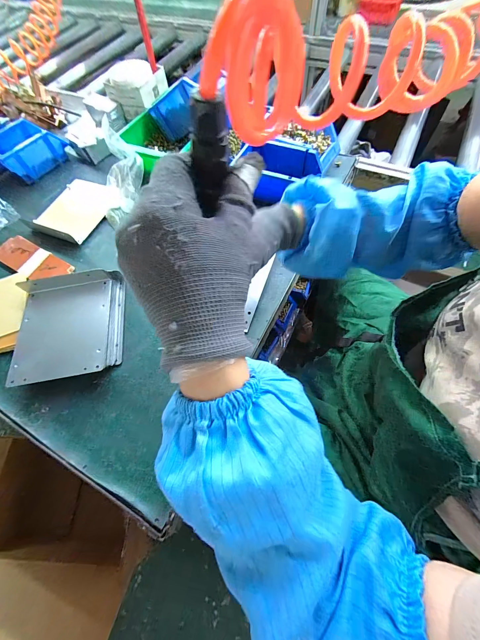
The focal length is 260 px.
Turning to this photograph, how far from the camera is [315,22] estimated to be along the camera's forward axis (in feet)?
2.846

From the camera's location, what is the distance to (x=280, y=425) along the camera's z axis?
0.137 metres

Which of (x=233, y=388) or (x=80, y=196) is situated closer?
(x=233, y=388)

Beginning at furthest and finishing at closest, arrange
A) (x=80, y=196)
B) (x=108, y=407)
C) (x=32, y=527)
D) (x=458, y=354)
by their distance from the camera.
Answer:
(x=32, y=527), (x=80, y=196), (x=108, y=407), (x=458, y=354)

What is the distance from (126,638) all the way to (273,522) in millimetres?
1166

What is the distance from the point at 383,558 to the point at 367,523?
1.6 centimetres

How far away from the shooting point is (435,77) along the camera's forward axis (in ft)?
0.687

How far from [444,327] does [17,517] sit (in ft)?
3.899

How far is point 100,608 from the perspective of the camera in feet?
2.038

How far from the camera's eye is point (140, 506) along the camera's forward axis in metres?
0.300

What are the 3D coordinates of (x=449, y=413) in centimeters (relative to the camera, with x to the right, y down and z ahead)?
(15.6, 7.0, 19.0)

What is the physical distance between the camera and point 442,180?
0.842 feet

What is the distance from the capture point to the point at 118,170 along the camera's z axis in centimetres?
49.6

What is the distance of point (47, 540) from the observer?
800 mm

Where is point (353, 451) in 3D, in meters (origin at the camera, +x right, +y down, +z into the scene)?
(0.153, 0.176, 0.343)

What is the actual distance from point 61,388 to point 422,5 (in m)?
1.680

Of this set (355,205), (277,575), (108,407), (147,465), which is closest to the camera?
(277,575)

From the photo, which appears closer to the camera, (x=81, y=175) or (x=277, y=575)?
(x=277, y=575)

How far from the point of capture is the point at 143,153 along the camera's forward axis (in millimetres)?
503

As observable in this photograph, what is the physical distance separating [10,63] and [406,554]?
1327 millimetres

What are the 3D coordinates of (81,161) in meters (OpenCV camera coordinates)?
(-0.380, -0.380, 0.613)

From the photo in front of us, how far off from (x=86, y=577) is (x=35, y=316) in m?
0.748

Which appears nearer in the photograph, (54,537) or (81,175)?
(81,175)
